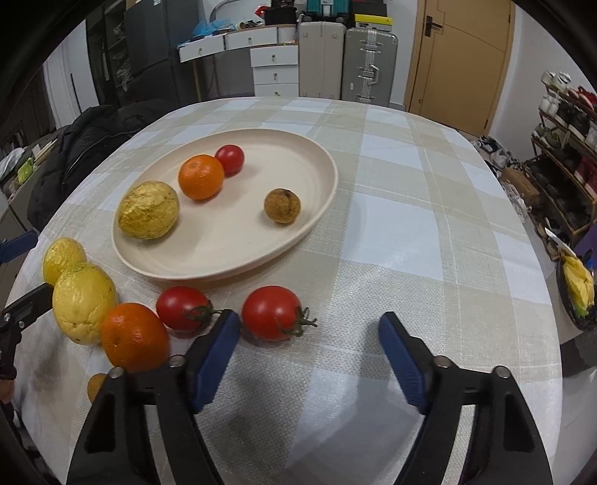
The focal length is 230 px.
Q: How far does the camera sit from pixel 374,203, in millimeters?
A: 187 mm
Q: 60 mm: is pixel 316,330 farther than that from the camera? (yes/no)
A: Yes
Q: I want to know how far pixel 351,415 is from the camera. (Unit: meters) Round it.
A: 0.09 m
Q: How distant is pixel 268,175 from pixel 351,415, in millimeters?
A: 196 mm
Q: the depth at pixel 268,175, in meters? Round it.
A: 0.20 m
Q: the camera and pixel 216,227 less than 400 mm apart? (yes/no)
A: Yes
